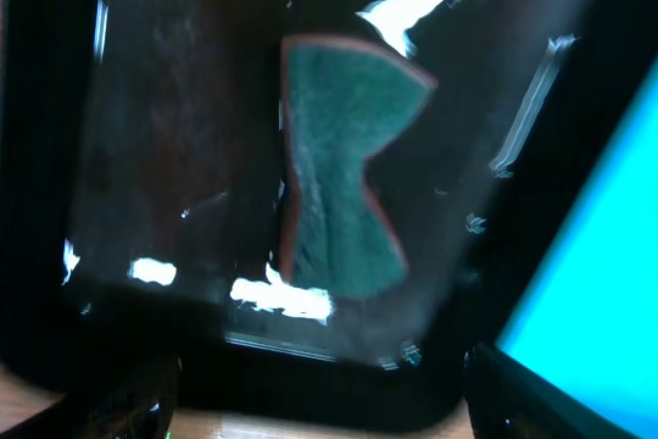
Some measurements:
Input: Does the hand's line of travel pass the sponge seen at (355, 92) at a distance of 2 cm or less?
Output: No
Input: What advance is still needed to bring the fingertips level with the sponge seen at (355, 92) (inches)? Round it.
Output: Estimated 3 in.
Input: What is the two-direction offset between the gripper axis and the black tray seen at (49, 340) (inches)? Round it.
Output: The gripper should go 5 in left and 2 in down.
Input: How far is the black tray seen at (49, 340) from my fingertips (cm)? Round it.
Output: Estimated at 14 cm.
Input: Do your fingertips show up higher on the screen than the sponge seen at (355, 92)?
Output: No.
